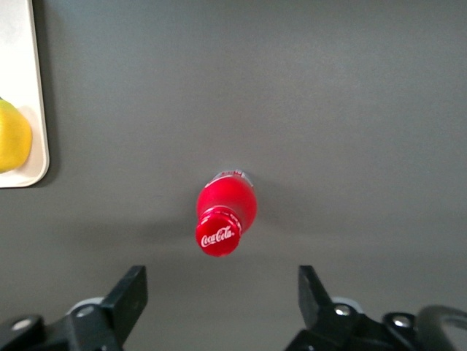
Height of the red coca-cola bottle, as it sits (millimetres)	178
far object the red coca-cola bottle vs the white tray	white tray
